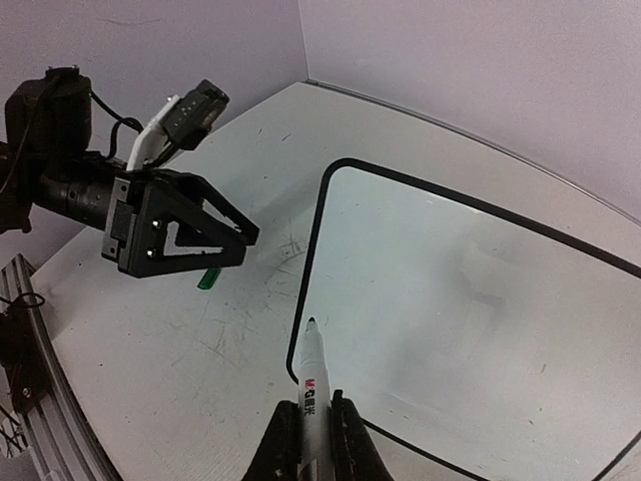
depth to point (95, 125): 48.7 centimeters
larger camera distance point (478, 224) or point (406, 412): point (406, 412)
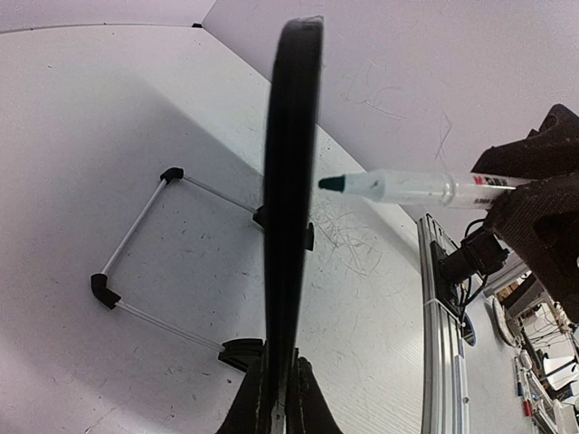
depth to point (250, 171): 38.0 centimeters
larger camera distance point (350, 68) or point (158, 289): point (350, 68)
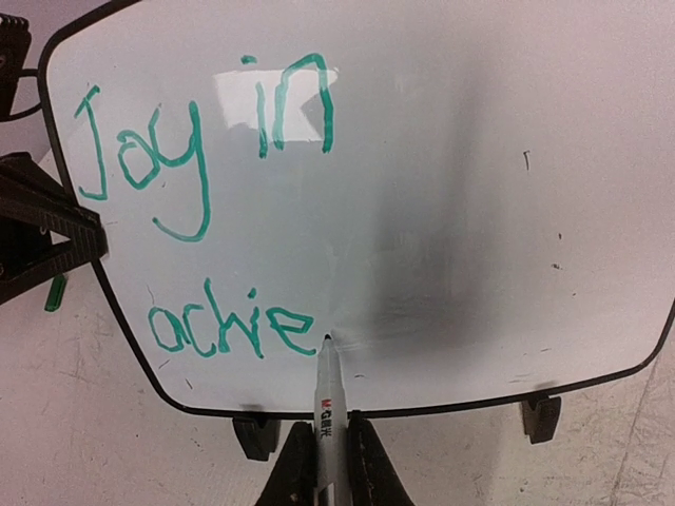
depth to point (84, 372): 24.5 centimeters
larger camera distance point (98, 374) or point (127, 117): point (98, 374)
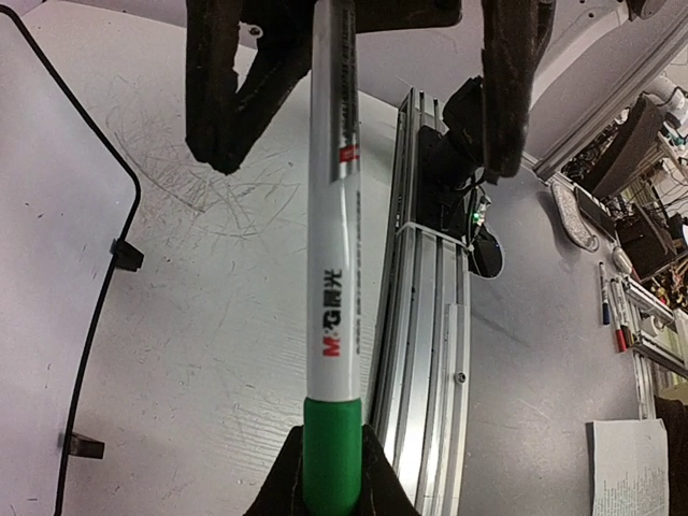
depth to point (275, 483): 6.4 centimeters
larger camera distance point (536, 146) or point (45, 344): point (536, 146)
